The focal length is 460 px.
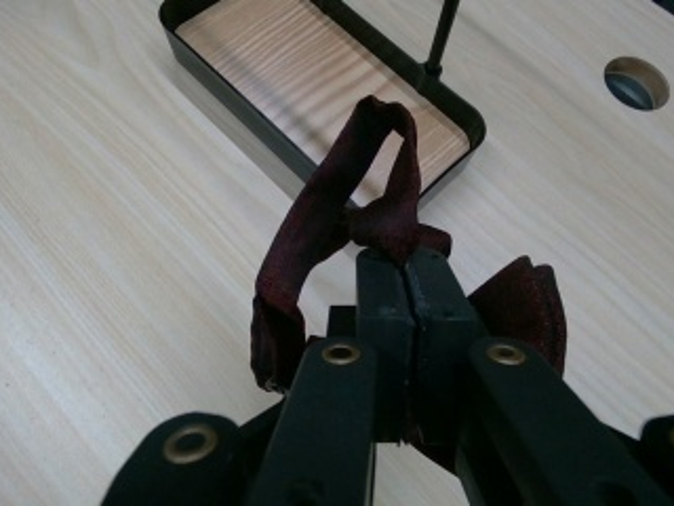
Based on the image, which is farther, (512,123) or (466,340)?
(512,123)

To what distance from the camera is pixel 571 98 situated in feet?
1.03

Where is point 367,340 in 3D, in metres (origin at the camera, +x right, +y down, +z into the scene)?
(0.005, 0.015, 0.080)

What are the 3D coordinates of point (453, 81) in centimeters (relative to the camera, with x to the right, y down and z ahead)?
(8.2, -12.0, 31.5)

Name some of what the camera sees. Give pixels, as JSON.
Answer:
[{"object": "dark red bow tie", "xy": [333, 211]}]

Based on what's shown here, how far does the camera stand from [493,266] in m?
0.27

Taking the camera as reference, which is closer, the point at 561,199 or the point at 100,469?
the point at 100,469

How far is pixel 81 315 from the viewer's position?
245mm

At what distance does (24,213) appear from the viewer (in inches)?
10.41

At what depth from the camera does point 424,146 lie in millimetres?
284

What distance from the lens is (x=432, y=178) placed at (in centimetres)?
27.7

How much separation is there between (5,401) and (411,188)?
23.2cm

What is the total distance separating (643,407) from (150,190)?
30.4cm

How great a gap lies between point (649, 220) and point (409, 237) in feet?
0.84

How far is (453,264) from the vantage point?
26.6cm

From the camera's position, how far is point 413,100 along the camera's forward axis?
29.5 cm

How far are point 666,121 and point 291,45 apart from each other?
267mm

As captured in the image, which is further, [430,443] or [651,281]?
[651,281]
